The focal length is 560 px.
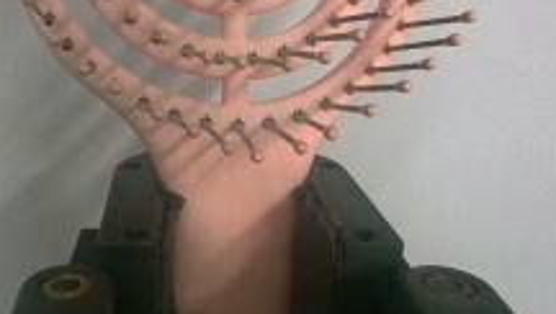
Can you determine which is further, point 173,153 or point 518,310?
point 518,310

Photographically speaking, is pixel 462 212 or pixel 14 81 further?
pixel 462 212

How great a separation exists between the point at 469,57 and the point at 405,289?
0.12 metres

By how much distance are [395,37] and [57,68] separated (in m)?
0.10

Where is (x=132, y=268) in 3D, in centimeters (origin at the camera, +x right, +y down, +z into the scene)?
(-1.9, 1.4, 7.0)

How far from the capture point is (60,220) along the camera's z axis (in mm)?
141

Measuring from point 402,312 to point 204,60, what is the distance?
0.135ft

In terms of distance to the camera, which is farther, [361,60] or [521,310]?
[521,310]

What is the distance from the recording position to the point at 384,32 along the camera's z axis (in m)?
0.09

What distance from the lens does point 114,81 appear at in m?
0.07

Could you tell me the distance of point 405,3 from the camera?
87mm

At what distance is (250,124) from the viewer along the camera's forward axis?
0.08 metres

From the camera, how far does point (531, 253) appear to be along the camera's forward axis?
0.17 meters

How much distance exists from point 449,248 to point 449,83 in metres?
0.05

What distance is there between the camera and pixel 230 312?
3.45 inches

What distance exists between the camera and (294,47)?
0.267ft

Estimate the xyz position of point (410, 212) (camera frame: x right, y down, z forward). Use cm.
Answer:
(3.6, 1.6, 16.5)

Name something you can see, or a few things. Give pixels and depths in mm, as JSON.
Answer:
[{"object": "hairbrush", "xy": [232, 39], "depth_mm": 78}]
